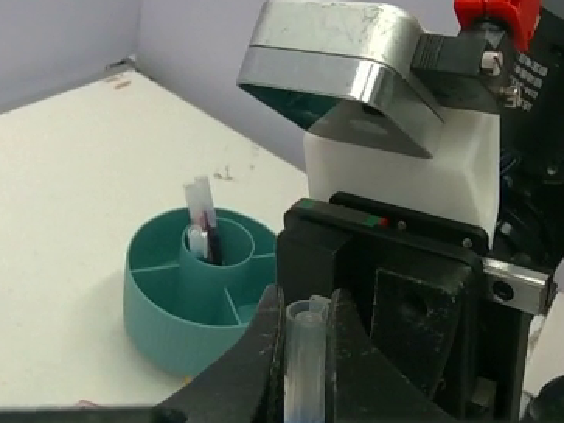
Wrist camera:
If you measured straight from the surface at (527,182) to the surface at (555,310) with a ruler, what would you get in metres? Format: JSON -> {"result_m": 0.593}
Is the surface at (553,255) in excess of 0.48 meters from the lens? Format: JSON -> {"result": false}
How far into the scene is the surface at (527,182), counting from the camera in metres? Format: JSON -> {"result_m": 0.209}
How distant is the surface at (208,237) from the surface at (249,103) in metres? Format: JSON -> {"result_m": 0.440}
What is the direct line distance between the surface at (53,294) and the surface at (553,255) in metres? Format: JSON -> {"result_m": 0.497}
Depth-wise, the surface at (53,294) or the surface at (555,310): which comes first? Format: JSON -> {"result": "surface at (53,294)"}
